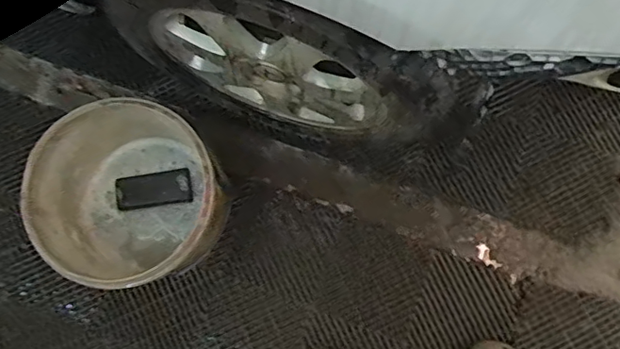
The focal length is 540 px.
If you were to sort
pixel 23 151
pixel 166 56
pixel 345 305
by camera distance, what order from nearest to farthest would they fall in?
pixel 166 56
pixel 345 305
pixel 23 151

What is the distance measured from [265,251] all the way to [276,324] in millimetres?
150

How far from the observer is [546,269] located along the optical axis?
112.8 cm

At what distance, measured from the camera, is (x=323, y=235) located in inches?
45.51

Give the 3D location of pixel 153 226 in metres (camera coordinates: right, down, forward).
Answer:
(-0.294, 0.098, 1.018)

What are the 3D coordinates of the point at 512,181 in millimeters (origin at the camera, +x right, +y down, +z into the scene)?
(429, 15, 1154)

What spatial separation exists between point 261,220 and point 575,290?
66.6 cm

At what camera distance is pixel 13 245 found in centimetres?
118.3

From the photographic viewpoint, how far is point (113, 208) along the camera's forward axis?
104.3 centimetres

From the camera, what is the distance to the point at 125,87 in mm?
1214

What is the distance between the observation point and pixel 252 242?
1145mm

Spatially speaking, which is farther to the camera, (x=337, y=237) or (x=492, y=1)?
(x=337, y=237)

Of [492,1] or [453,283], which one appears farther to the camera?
[453,283]

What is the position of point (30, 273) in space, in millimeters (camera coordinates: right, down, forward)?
(-586, 206, 1139)

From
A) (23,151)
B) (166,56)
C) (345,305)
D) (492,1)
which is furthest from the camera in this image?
(23,151)

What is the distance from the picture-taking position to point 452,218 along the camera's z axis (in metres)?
1.157

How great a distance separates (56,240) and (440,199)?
75.1 cm

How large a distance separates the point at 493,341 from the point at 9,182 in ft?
3.499

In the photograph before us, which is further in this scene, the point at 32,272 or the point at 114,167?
the point at 32,272

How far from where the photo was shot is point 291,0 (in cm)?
53.8

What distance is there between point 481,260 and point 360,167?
318 mm

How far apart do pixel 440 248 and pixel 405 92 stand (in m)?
0.505

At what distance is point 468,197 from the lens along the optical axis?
1160 millimetres
